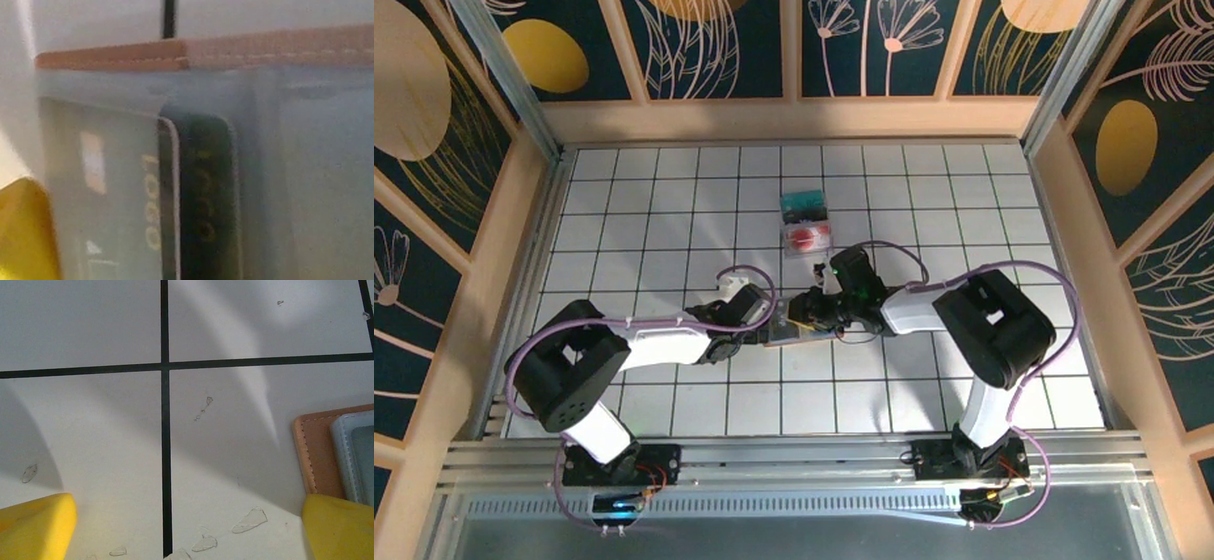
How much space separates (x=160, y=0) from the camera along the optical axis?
4.09 inches

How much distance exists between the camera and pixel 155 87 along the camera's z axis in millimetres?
95

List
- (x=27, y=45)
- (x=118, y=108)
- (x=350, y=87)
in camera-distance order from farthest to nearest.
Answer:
(x=27, y=45)
(x=118, y=108)
(x=350, y=87)

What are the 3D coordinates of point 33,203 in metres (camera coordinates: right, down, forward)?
(-0.038, 0.016, 0.129)

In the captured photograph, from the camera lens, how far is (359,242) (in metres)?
0.071

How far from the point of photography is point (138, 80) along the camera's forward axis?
101mm

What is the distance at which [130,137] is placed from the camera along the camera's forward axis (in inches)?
3.60

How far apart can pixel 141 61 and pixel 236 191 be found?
0.121ft

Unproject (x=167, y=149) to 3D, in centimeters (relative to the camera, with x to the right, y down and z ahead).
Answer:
(-0.3, 0.2, 8.4)

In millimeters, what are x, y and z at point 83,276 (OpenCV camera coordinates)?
(-22, 29, 111)

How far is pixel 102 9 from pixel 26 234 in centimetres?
5.3

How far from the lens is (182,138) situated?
3.41 inches

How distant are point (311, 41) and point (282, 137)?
0.049 ft

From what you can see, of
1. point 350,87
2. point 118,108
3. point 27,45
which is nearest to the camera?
point 350,87

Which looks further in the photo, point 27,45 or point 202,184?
point 27,45

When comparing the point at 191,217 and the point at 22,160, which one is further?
the point at 22,160

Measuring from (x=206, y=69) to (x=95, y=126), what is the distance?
23 millimetres

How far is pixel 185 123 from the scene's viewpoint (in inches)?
3.40

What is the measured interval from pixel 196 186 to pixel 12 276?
0.048 meters

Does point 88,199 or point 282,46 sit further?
point 88,199

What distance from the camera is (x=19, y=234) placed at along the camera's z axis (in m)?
0.117

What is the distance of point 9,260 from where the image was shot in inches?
4.29

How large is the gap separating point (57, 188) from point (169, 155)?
4.2cm
